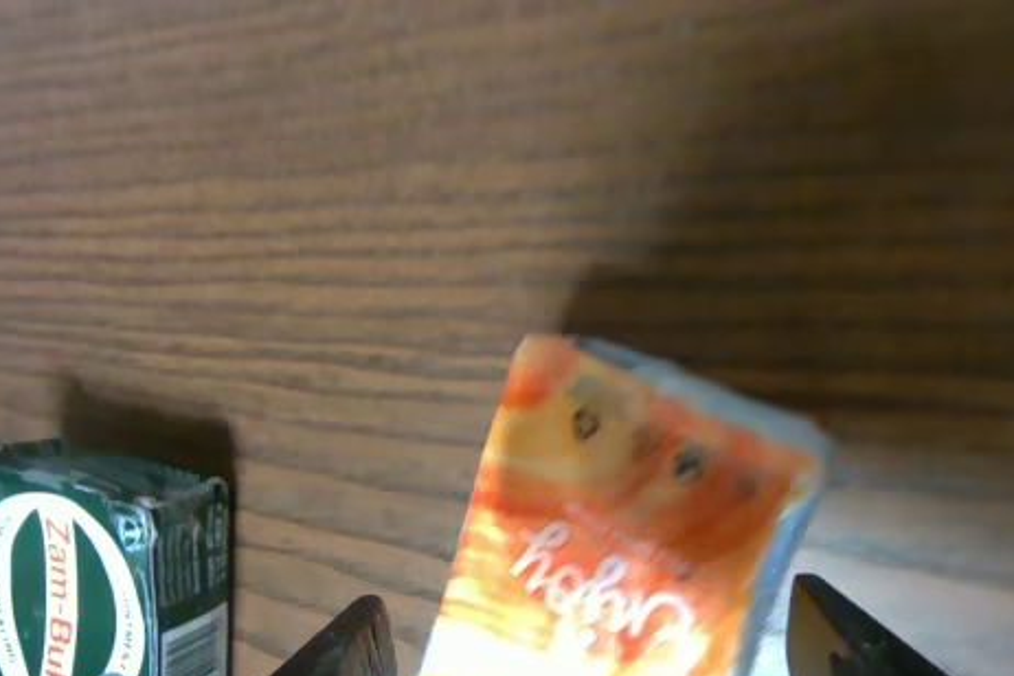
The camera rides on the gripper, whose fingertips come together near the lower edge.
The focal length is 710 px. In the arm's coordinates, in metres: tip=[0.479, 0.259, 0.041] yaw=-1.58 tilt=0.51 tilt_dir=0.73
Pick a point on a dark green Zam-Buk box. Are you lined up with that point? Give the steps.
Dark green Zam-Buk box: pixel (99, 551)
Going straight down, the gripper lands at: (605, 617)
Offset right in the picture ≈ -0.123 m
Offset up in the picture ≈ -0.005 m (as if seen from straight overhead; perspective puts the point's pixel above the landing spot)
Picture right, in the arm's axes = (cos(yaw), sin(yaw)) = (cos(-1.58), sin(-1.58)) = (-0.009, -1.000)
Picture up, in the arm's axes = (-sin(yaw), cos(yaw)) = (1.000, -0.009)
Move = offset right × picture right + offset up × picture up = -0.123 × (-0.009, -1.000) + (-0.005) × (1.000, -0.009) = (-0.004, 0.123) m
Target = tip + move = (0.479, 0.259) + (-0.004, 0.123) = (0.475, 0.382) m
Distance to move = √((-0.004)² + 0.123²) = 0.123 m
Lined up (within 0.02 m)? 0.123 ≥ 0.02, so no
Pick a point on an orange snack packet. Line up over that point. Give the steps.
Orange snack packet: pixel (650, 479)
Going straight down, the gripper lands at: (605, 617)
Offset right in the picture ≈ 0.007 m
Offset up in the picture ≈ 0.021 m
Picture right, in the arm's axes = (cos(yaw), sin(yaw)) = (cos(-1.58), sin(-1.58)) = (-0.009, -1.000)
Picture up, in the arm's axes = (-sin(yaw), cos(yaw)) = (1.000, -0.009)
Move = offset right × picture right + offset up × picture up = 0.007 × (-0.009, -1.000) + 0.021 × (1.000, -0.009) = (0.021, -0.007) m
Target = tip + move = (0.479, 0.259) + (0.021, -0.007) = (0.500, 0.252) m
Distance to move = √(0.021² + (-0.007)²) = 0.022 m
Lined up before moving (within 0.02 m)? 0.022 ≥ 0.02, so no
